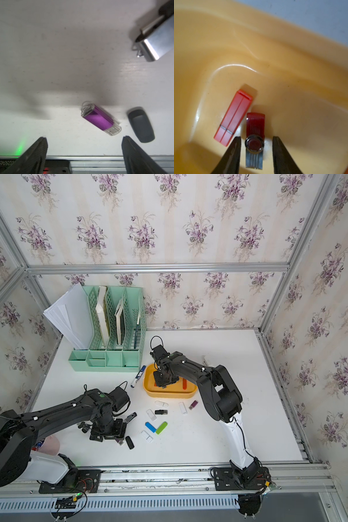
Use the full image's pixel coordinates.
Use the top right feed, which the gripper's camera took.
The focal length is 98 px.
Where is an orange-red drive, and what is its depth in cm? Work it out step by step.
Location: (233, 117)
Opposite edges: (219, 142), (246, 93)
Span in the image = sqrt((246 - 219)^2 + (142 - 93)^2) = 56 px
Actual span: about 5.6 cm
Depth = focal length * actual span / span in the image = 98 * 5.6 / 56 = 9.8 cm
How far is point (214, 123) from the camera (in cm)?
10.4
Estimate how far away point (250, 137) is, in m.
0.091
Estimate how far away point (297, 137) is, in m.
0.097
